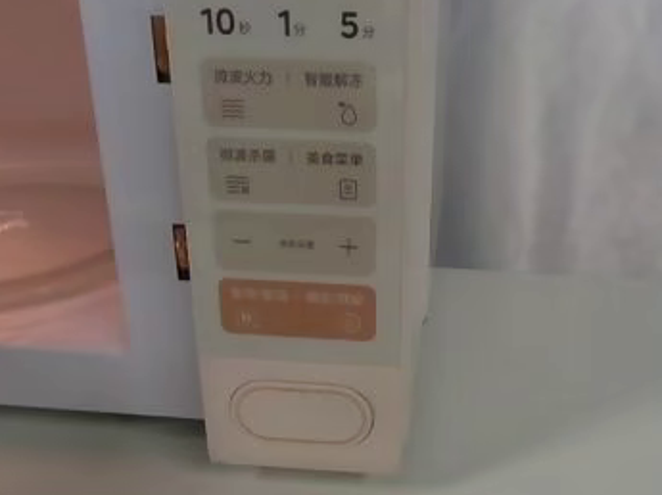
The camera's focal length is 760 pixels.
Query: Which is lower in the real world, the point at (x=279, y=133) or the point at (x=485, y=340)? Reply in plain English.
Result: The point at (x=485, y=340) is lower.
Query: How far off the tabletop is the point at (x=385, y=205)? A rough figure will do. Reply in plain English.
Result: It's 0.13m up.
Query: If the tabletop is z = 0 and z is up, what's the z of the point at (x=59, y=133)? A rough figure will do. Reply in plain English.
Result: It's 0.08m up.
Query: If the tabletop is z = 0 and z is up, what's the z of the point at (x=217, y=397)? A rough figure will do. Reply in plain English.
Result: Its height is 0.05m.
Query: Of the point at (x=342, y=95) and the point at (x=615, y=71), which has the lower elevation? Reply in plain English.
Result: The point at (x=615, y=71) is lower.
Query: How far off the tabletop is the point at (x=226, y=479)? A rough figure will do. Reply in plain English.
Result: Its height is 0.00m.
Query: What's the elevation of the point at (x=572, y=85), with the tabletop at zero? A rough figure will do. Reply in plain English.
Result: It's 0.12m up.
